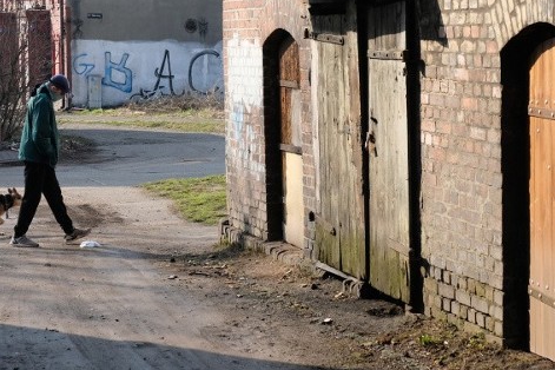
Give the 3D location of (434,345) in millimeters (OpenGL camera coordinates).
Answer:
(1129, -1157, -8824)

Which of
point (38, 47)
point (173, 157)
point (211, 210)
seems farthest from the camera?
point (38, 47)

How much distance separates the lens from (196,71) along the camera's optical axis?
40.5 meters

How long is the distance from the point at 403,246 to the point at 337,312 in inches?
32.5

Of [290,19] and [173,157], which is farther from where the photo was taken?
[173,157]

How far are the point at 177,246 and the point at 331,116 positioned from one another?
3.54 metres

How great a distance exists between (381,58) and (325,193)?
1731 mm

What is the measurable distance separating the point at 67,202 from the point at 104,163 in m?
6.38

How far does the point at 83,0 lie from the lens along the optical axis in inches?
1540

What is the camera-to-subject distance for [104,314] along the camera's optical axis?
10082mm

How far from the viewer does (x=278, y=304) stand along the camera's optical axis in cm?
1053

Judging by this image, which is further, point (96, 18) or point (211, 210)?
point (96, 18)

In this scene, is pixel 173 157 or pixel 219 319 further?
pixel 173 157

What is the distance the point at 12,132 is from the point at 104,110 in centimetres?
1365

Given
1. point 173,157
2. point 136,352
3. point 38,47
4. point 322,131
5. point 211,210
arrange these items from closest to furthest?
point 136,352 < point 322,131 < point 211,210 < point 173,157 < point 38,47

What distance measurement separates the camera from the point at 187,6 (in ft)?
131

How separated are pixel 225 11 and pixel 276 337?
536cm

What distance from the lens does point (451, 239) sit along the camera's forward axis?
9.17 m

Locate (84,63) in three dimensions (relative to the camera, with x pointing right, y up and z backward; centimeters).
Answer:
(-624, 394, -3958)

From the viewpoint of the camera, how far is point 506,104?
27.2 feet

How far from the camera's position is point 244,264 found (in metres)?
12.5

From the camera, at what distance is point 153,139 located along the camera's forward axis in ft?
94.8

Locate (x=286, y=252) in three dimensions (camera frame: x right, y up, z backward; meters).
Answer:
(0.09, -0.67, -12.18)
